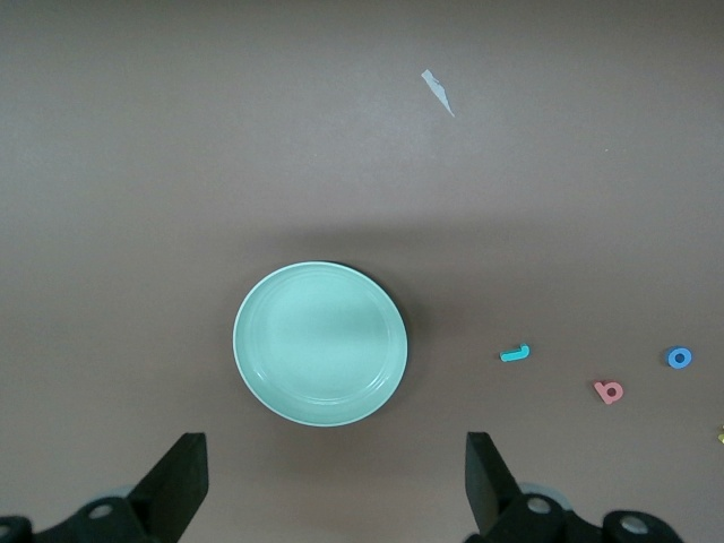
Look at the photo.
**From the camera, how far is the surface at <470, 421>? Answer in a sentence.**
The camera sees the surface at <470, 421> at a depth of 532 millimeters.

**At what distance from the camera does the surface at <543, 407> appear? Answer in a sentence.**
The surface at <543, 407> lies at roughly 522 millimeters from the camera.

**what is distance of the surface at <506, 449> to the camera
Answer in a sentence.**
From the lens, the surface at <506, 449> is about 537 millimeters away.

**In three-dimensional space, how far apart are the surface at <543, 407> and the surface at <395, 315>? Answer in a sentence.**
Taking depth into account, the surface at <543, 407> and the surface at <395, 315> are 216 millimeters apart.

